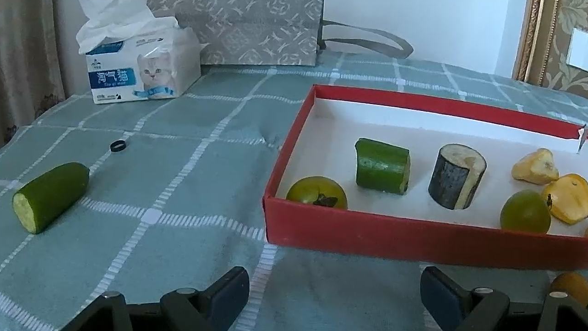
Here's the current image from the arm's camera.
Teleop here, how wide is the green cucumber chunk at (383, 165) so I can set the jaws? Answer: Maybe 36 millimetres.
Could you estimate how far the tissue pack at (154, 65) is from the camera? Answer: Its depth is about 343 millimetres.
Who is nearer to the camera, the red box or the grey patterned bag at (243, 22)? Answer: I'd say the red box.
